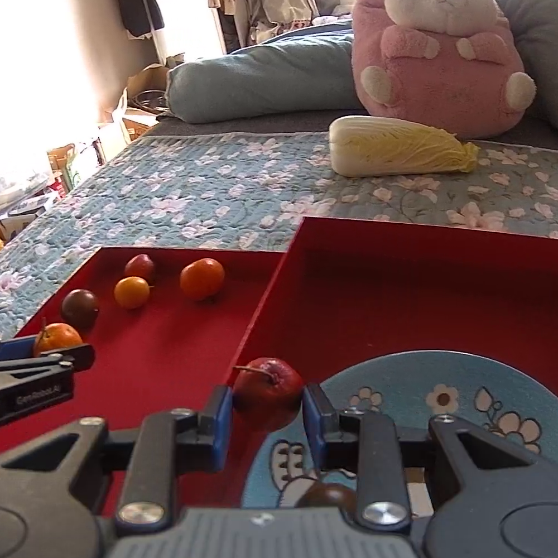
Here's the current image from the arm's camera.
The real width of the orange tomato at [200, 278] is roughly 1.7 inches.
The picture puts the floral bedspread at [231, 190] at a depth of 22.2 inches.
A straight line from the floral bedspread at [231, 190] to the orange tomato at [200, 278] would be 9.4 inches long.
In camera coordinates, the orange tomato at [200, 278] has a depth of 14.4 inches.
